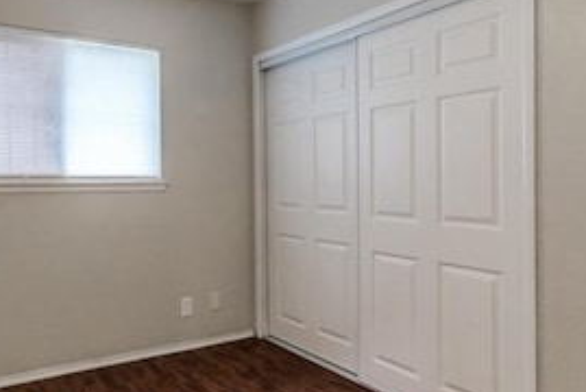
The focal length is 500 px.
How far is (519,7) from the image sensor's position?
87.4 inches

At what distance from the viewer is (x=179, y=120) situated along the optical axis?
11.1ft

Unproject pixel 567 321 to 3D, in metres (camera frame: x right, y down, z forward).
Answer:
(1.00, 0.46, 2.11)

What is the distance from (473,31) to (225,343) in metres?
2.52

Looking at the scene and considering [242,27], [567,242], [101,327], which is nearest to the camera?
[567,242]

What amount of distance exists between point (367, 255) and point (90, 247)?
5.47 feet

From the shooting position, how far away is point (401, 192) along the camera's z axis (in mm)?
2759

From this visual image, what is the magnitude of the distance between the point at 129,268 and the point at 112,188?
1.77 feet

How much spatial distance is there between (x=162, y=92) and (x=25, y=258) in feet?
4.48

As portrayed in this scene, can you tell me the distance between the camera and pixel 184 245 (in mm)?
3416

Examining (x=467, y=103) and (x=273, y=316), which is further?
(x=273, y=316)

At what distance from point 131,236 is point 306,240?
1.15 m

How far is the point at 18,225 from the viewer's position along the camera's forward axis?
8.89ft

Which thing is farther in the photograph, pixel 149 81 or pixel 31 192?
pixel 149 81

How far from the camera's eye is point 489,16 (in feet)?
7.65

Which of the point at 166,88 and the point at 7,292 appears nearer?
the point at 7,292

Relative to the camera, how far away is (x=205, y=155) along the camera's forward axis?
11.5ft

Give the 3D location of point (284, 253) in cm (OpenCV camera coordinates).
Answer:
(-11, 39, 360)

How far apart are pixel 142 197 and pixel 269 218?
0.95 m

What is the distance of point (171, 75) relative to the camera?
10.9ft

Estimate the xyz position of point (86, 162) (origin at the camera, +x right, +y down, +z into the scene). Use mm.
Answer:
(-1312, -216, 2962)

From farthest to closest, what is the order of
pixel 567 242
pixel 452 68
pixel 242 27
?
pixel 242 27 > pixel 452 68 > pixel 567 242

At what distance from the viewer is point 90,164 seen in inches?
117
